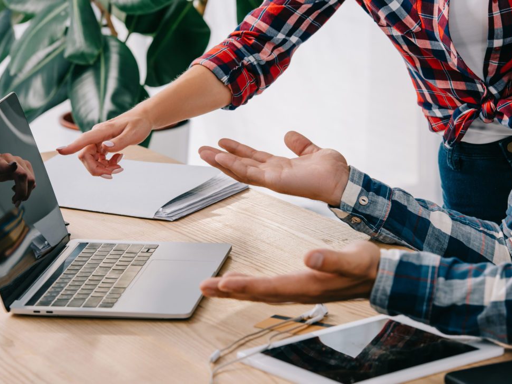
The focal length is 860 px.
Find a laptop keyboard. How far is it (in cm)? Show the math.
Position in the image: (97, 276)
Endpoints: (35, 304), (156, 244)
Span in the image = sqrt((156 - 35)^2 + (304 - 244)^2) = 135 px
Real span: about 16.0 cm
Distance from the camera = focal length * real span / span in the image = 860 * 16.0 / 135 = 101.9 cm
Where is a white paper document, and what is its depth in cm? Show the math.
Position in the image: (139, 187)
Endpoints: (52, 185), (245, 187)
Span in the image = sqrt((245 - 52)^2 + (187 - 185)^2) = 193 px
Real span: about 29.8 cm
Distance from the camera = focal length * real span / span in the image = 860 * 29.8 / 193 = 132.8 cm
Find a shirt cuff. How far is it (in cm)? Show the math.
Position in the image: (364, 203)
Endpoints: (359, 170), (369, 235)
Span in the image = sqrt((369 - 359)^2 + (235 - 170)^2) = 66 px
Real span: about 8.0 cm
Distance from the camera = focal length * real span / span in the image = 860 * 8.0 / 66 = 104.2 cm
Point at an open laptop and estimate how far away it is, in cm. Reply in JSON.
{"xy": [76, 261], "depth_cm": 105.8}
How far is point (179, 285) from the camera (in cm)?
99.9
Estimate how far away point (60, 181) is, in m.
1.37
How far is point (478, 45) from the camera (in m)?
1.15
